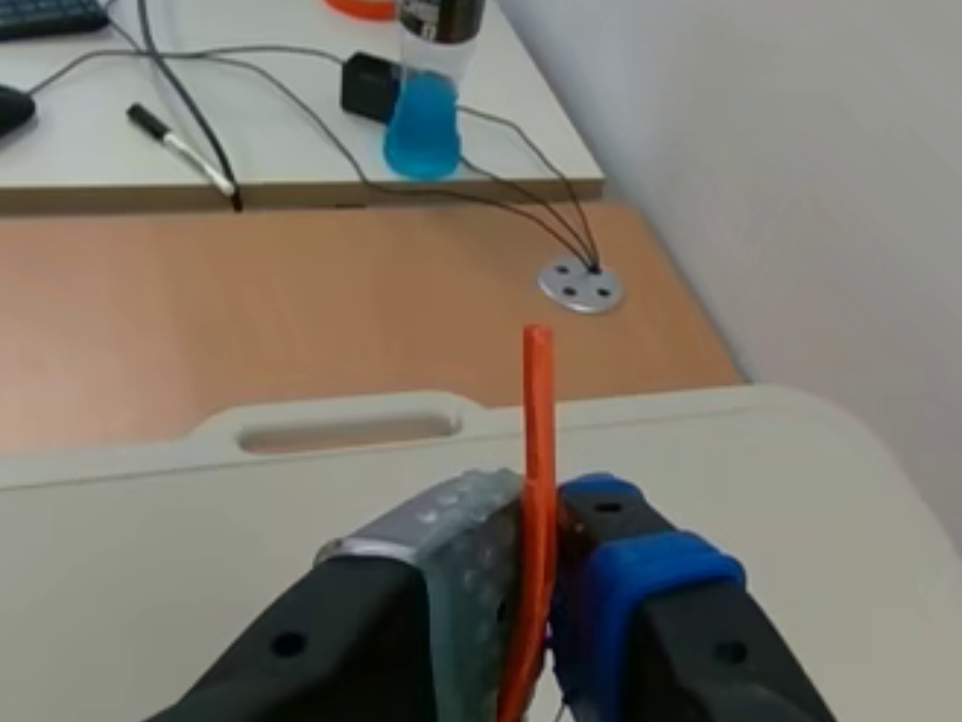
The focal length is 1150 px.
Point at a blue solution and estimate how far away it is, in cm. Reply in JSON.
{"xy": [419, 141], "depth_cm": 99.6}
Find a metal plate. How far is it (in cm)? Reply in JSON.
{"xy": [589, 293], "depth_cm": 97.4}
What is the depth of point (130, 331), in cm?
81.6
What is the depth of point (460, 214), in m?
1.005
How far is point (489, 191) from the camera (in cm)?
103.4
